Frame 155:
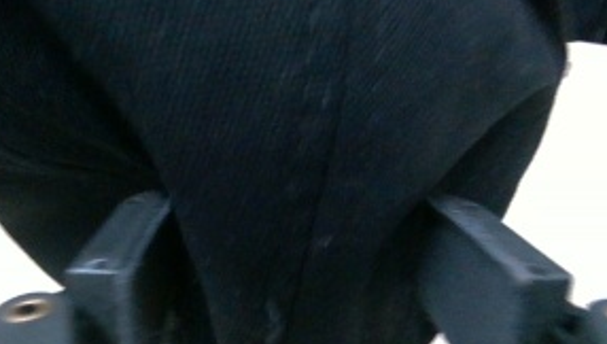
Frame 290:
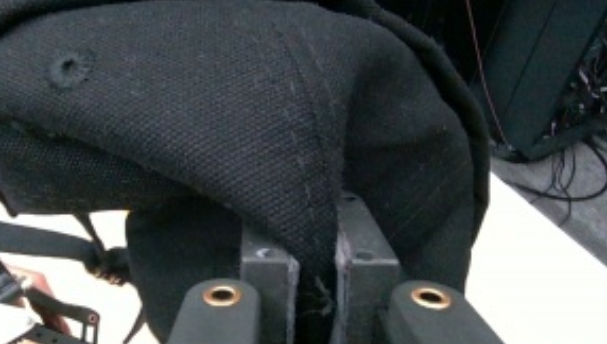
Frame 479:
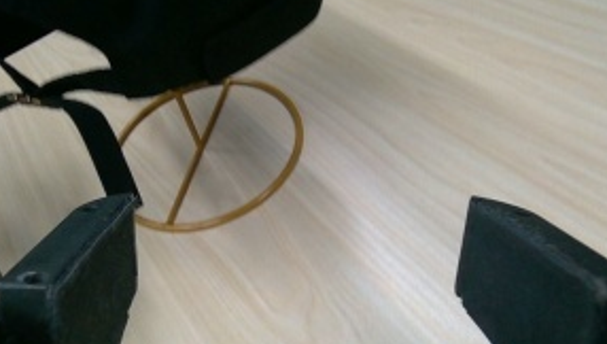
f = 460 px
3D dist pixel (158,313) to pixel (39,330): 23 centimeters
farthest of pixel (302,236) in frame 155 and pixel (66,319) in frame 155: Pixel (302,236) in frame 155
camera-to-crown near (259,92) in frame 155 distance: 8 centimeters
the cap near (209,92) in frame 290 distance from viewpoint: 8 centimeters
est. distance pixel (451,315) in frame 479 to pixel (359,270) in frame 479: 5 centimeters
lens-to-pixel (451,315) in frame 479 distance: 25 centimeters
